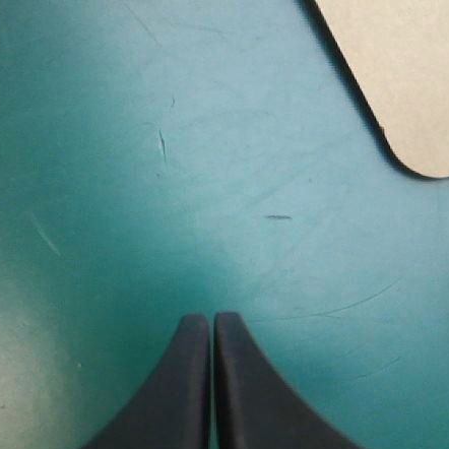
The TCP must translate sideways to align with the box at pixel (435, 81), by 3 inches right.
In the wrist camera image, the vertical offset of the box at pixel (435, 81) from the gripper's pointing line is 2 inches up.
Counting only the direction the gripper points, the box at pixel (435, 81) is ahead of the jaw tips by 4 inches.
